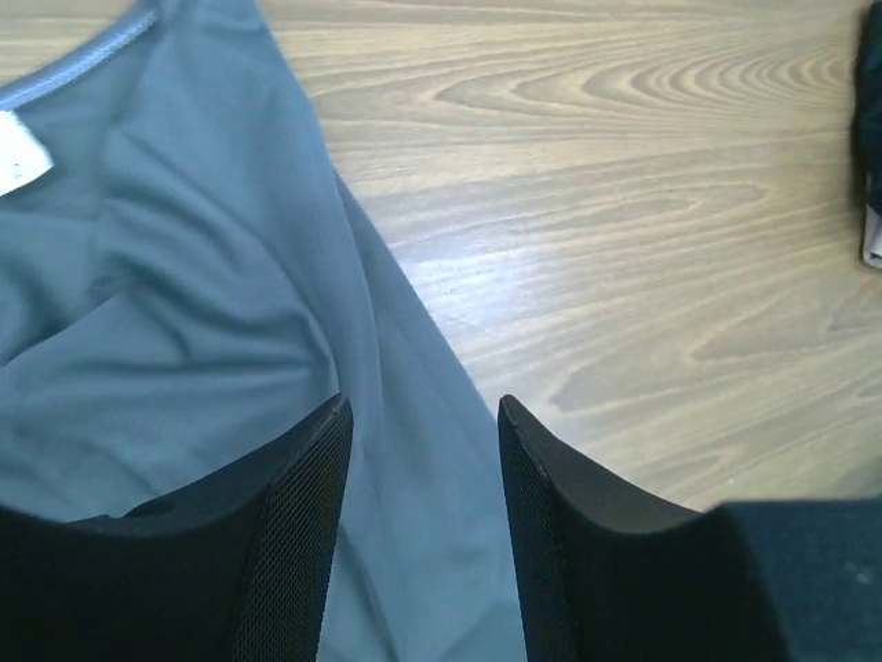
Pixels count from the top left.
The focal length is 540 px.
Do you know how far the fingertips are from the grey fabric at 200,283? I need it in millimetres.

139 millimetres

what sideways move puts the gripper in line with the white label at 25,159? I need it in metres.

0.157 metres left

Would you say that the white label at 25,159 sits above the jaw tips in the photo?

yes

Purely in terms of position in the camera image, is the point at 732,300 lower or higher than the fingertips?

higher

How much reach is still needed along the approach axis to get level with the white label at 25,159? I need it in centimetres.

10.6 centimetres

